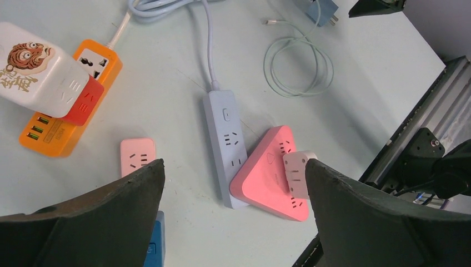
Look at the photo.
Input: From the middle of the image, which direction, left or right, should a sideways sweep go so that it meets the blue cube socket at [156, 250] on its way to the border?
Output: Left
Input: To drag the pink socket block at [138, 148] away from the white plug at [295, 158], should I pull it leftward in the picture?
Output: Yes
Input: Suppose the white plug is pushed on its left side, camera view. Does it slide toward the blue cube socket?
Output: No
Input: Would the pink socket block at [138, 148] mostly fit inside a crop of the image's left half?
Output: Yes
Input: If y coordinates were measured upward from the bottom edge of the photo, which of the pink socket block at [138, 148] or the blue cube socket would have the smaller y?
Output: The blue cube socket
